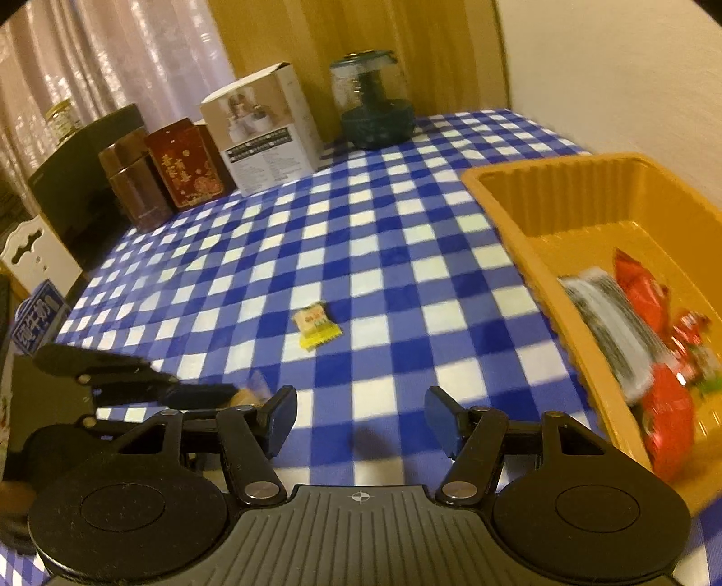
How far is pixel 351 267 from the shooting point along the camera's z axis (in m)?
0.31

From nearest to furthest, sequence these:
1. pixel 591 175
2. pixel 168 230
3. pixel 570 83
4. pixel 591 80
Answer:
pixel 591 175 → pixel 591 80 → pixel 570 83 → pixel 168 230

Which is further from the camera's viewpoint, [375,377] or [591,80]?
[591,80]

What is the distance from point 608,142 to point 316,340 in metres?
0.44

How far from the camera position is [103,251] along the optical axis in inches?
30.54

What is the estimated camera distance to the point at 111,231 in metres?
0.74

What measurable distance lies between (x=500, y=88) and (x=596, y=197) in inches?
17.57

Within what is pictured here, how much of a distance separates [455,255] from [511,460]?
185 millimetres

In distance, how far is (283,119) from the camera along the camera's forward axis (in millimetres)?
429

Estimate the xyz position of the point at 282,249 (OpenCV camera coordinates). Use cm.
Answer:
(-8.5, -7.0, 36.3)

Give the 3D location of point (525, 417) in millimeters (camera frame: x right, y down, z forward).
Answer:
(94, 60, 169)

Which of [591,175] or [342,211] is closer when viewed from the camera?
[591,175]

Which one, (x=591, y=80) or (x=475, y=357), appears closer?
(x=475, y=357)

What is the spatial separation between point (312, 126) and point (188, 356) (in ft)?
1.46

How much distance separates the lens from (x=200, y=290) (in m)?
0.35

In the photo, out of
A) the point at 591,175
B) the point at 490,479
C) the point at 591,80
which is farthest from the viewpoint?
the point at 591,80

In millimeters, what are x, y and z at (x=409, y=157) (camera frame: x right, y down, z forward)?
(73, -226, 453)

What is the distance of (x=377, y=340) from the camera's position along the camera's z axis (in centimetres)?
23.9

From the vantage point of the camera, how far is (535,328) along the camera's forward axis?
208 mm

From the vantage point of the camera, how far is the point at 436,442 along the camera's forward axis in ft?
0.57

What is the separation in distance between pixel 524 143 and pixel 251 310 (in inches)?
17.47

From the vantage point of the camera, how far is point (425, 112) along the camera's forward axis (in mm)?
564

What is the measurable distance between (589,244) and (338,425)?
0.26m
